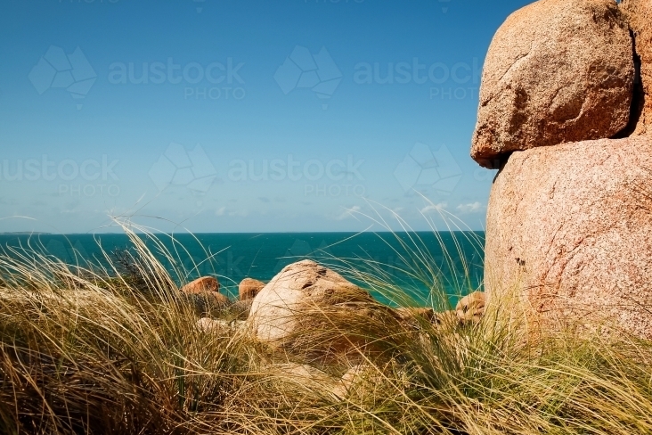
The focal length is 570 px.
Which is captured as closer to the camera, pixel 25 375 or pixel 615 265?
pixel 25 375

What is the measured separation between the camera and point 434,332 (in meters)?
2.67

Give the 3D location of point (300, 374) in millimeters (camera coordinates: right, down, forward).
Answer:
(-121, 770, 2801)

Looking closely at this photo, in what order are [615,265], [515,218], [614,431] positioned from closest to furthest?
1. [614,431]
2. [615,265]
3. [515,218]

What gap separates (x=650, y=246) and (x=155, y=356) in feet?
8.23

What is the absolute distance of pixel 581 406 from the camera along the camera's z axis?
1945mm

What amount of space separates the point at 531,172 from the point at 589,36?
1022 millimetres

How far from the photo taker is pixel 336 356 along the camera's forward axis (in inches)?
122

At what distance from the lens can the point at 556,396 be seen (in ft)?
6.95

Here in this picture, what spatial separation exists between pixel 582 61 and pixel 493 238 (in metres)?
1.33

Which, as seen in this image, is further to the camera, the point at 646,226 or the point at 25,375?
the point at 646,226

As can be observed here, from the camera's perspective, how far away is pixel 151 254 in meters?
3.22

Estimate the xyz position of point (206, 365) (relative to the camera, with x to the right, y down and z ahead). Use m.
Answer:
(-0.55, 0.69, 2.69)

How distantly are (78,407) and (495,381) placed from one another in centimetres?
165

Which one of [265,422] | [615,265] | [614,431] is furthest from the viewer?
[615,265]

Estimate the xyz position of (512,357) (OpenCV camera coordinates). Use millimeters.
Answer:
(877, 656, 2609)

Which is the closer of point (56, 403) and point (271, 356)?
point (56, 403)

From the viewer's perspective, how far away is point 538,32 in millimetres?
3817

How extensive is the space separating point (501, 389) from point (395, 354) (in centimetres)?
60

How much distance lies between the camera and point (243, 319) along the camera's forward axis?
426 centimetres

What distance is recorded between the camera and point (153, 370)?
8.07 ft

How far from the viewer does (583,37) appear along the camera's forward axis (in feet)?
12.2

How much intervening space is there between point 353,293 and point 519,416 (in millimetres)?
1731
